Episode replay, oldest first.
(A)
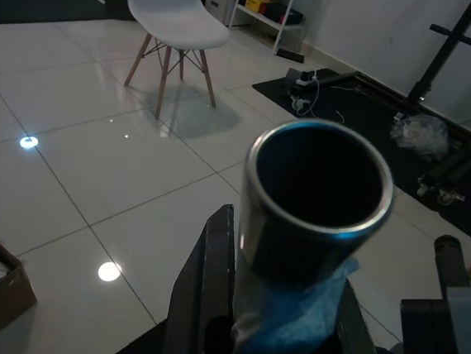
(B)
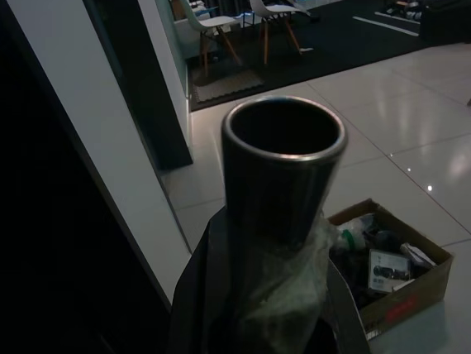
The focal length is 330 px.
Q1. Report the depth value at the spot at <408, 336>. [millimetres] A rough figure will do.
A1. 866 mm

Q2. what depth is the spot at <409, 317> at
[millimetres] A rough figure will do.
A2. 901 mm

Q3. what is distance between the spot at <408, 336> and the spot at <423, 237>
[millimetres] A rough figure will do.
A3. 266 mm

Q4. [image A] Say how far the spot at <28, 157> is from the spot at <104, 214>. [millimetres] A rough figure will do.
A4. 401 mm

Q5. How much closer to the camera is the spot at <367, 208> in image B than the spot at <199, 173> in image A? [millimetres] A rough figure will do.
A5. 292 mm

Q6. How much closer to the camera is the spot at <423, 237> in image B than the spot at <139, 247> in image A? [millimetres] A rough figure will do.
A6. 138 mm

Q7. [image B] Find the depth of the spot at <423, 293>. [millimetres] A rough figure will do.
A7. 851 mm

